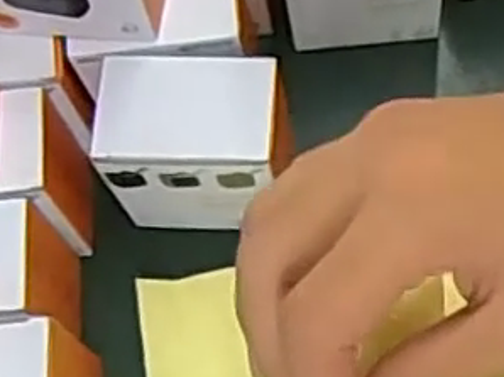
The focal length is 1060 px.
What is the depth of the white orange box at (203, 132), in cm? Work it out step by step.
Endpoints: (90, 145), (293, 145)
True size ~ 12.0 cm
Size in pixels = 293 - 90 = 203 px
Depth = focal length * true size / size in pixels = 1060 * 12.0 / 203 = 62.7 cm
